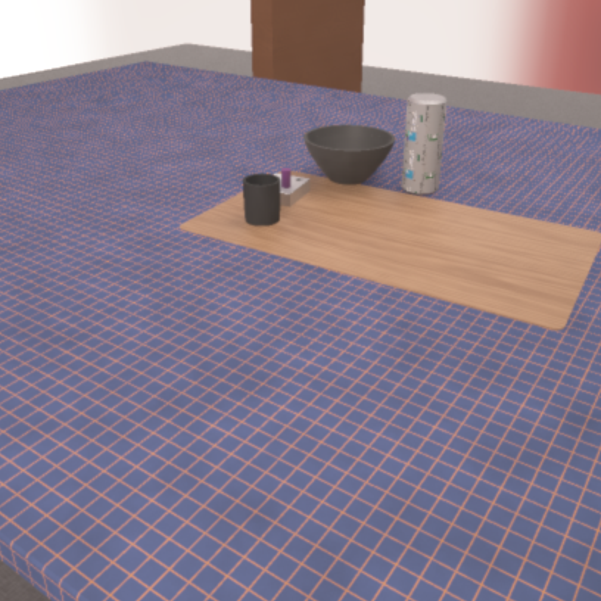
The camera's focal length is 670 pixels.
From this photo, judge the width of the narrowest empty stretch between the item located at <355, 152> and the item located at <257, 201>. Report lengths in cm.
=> 11
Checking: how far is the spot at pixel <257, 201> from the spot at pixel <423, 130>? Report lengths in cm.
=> 25
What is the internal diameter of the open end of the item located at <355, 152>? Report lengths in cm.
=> 12
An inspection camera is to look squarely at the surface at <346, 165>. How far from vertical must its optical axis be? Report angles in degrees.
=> 60
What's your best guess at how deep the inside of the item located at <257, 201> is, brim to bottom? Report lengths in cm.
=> 5
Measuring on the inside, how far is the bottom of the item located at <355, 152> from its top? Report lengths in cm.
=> 6
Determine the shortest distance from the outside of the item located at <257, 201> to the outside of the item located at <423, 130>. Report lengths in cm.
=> 20
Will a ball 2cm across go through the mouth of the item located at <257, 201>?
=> Yes.
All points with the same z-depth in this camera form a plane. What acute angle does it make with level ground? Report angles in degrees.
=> 60
